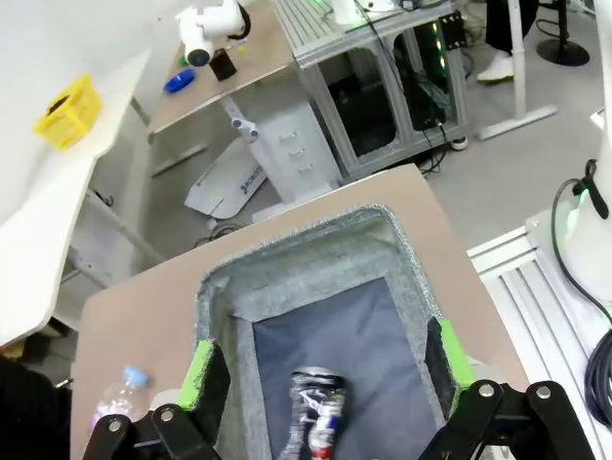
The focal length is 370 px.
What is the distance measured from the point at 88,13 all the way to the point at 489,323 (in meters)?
3.068

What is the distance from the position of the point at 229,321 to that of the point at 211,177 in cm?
187.9

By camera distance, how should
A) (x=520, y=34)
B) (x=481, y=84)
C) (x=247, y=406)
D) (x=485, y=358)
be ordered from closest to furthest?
1. (x=485, y=358)
2. (x=247, y=406)
3. (x=520, y=34)
4. (x=481, y=84)

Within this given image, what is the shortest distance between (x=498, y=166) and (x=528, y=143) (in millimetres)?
227

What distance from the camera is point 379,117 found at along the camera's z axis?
1.640 metres

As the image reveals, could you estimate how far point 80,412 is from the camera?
0.434 meters

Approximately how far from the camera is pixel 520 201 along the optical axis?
135.4cm

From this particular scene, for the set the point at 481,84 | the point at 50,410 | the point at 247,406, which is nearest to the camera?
the point at 247,406

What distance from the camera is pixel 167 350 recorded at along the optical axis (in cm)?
44.9

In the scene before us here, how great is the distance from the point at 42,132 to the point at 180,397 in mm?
1719

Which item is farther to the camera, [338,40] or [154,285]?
[338,40]

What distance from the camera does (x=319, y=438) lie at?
0.294m

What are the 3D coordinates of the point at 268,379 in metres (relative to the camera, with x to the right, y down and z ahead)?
(-0.040, 0.158, 0.372)

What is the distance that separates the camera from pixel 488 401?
0.085m

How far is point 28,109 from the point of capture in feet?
5.189

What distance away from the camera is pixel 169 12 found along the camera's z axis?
2.352 metres

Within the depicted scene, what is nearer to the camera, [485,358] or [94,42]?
[485,358]

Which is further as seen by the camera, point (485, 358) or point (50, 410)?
point (50, 410)

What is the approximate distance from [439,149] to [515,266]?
1324 mm

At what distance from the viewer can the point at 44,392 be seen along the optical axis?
47.1 cm

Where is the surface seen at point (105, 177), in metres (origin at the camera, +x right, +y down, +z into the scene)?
(-1.280, -0.345, 2.122)

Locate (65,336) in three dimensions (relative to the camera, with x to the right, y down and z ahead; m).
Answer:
(-1.473, 0.636, 1.872)

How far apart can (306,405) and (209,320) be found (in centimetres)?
13.0
